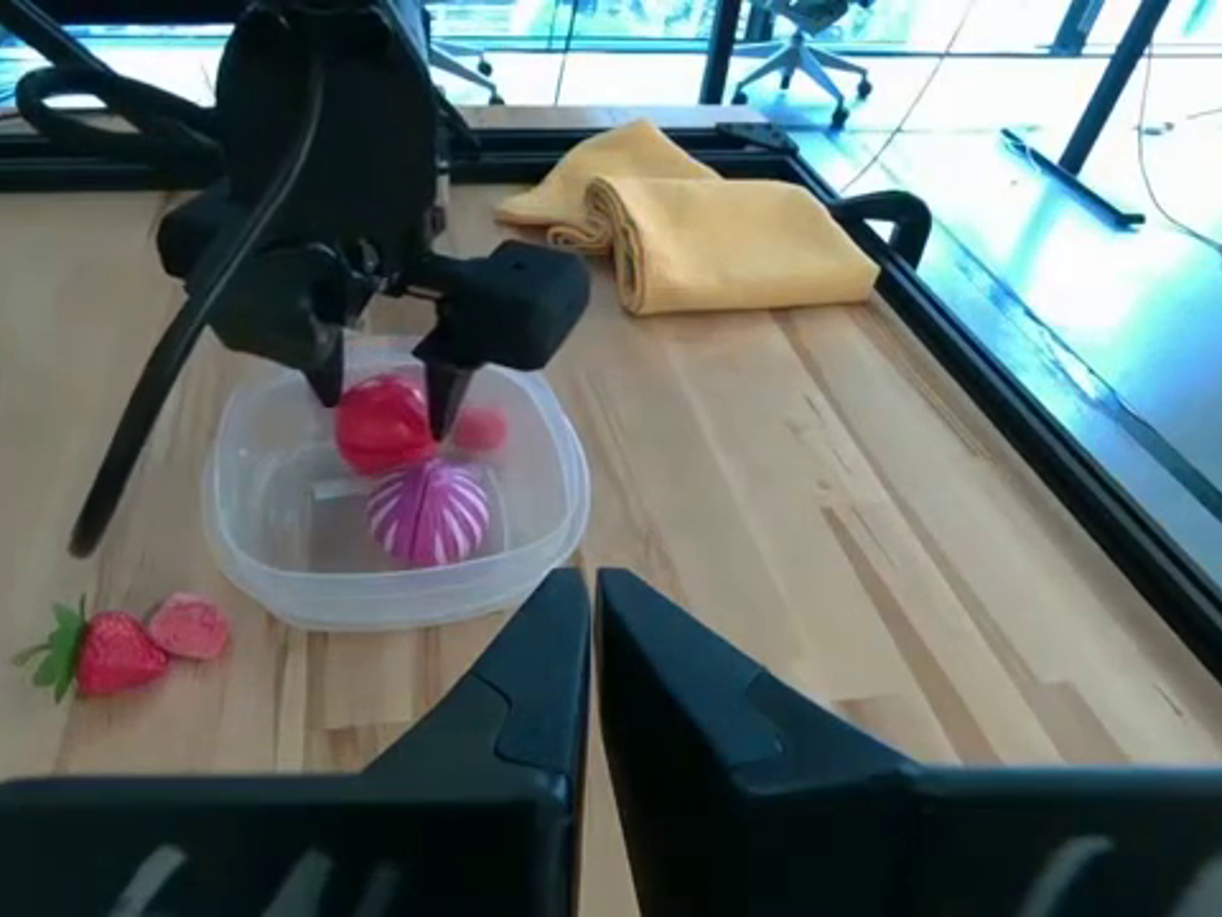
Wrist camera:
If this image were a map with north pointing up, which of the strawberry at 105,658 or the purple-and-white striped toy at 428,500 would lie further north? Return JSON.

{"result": "the purple-and-white striped toy"}

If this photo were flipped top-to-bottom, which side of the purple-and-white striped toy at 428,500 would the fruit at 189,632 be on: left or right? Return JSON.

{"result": "left"}

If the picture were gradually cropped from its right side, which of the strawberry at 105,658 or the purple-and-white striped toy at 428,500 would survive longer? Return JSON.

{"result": "the strawberry"}

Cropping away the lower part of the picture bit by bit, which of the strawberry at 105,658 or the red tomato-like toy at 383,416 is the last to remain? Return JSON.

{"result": "the red tomato-like toy"}

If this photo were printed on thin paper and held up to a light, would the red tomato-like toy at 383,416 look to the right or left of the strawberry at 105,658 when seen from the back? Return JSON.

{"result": "left"}

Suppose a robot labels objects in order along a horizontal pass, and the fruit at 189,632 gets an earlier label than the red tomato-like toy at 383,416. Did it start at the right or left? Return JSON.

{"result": "left"}

